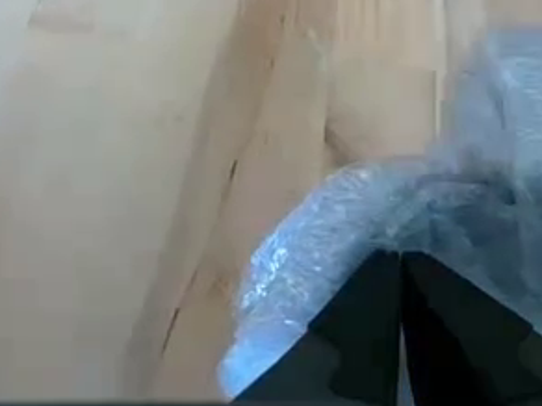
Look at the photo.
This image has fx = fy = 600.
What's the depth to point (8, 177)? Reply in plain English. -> The z-distance from the camera to point (8, 177) is 24.5 centimetres.
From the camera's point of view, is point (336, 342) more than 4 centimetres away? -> yes
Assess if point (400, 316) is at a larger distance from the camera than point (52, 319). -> no
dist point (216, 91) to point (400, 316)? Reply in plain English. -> A string stretched from point (216, 91) to point (400, 316) would measure 19.1 centimetres.
